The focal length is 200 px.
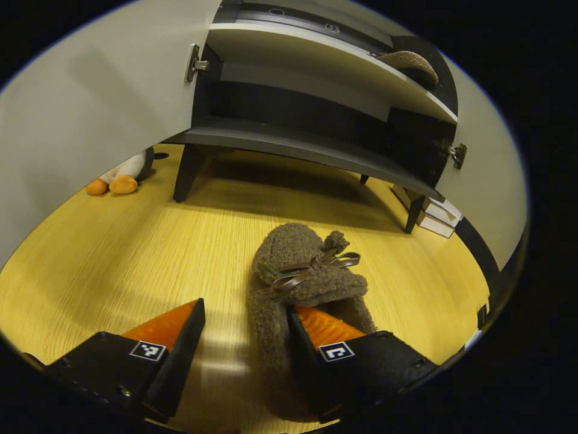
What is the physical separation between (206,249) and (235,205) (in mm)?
103

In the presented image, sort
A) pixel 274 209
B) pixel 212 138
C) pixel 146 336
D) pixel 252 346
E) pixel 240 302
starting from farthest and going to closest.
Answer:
pixel 274 209 > pixel 212 138 > pixel 240 302 > pixel 252 346 > pixel 146 336

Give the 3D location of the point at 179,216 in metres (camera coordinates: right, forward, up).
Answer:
(-0.146, 0.228, 0.001)

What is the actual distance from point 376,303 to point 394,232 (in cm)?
18.8

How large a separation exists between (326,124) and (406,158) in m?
0.230

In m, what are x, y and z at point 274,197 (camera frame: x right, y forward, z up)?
(-0.025, 0.327, 0.038)

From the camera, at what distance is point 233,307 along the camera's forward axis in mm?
150

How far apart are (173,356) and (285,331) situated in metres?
0.072

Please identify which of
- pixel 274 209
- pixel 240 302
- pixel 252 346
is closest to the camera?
pixel 252 346

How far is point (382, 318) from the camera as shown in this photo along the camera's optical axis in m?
0.175

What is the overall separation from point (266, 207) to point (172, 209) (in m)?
0.142

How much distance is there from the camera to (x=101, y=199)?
8.00 inches

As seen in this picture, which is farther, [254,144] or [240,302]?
[254,144]

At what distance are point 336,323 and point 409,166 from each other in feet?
1.470

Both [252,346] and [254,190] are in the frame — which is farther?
[254,190]

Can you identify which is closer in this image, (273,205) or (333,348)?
(333,348)

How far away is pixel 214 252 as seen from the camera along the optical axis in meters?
0.198

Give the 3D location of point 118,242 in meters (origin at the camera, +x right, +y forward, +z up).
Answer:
(-0.197, 0.158, -0.034)

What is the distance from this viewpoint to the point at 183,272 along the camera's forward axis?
0.539 ft

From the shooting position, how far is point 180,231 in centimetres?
20.8

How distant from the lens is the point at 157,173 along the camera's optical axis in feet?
1.003

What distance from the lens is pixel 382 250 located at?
27.6 centimetres

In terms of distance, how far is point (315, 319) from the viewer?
0.353 ft
